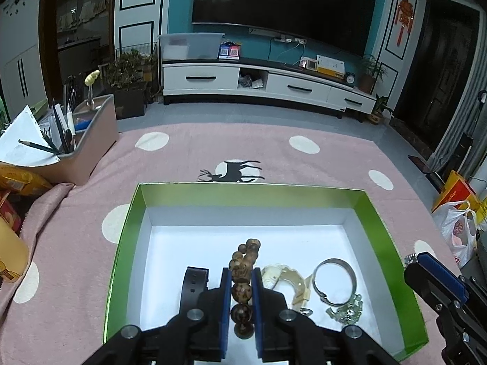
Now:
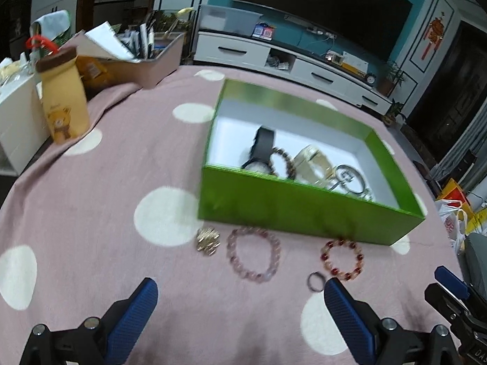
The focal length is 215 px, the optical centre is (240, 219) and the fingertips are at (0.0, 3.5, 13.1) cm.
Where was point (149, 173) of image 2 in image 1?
[85, 336]
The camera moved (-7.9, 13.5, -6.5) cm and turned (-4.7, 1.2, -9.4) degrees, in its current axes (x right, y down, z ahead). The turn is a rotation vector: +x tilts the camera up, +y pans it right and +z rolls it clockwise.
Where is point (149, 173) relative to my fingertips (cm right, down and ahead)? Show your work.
In image 1: (85, 336)
Lens distortion: too large to triangulate
Depth by eye ≈ 22.8 cm
Right of the camera ≈ -10.5 cm
Down from the camera ≈ -5.3 cm
Offset = (right, down, depth) − fingertips = (-10.5, -5.3, 22.8) − (0.0, 3.5, 13.1) = (-10.5, -8.8, 9.7) cm
Between the fingers? no
